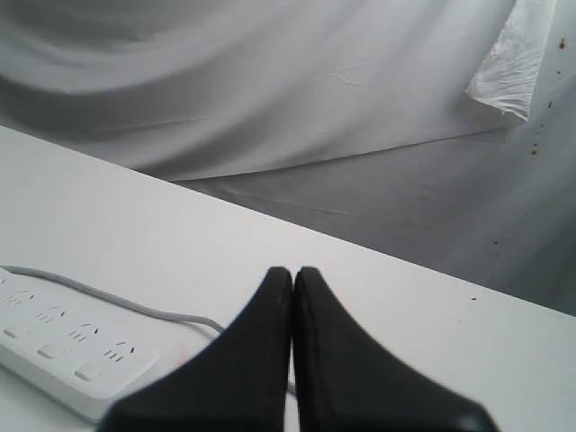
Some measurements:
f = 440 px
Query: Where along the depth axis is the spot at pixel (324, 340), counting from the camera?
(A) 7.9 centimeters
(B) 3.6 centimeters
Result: (A) 7.9 centimeters
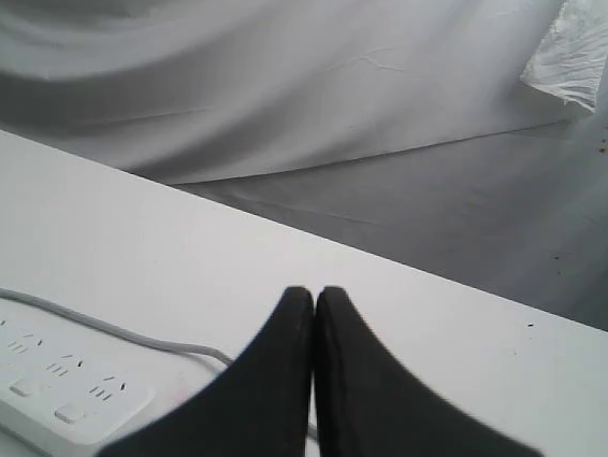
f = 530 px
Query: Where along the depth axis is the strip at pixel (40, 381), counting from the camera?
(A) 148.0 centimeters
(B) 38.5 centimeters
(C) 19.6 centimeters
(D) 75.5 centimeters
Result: (B) 38.5 centimeters
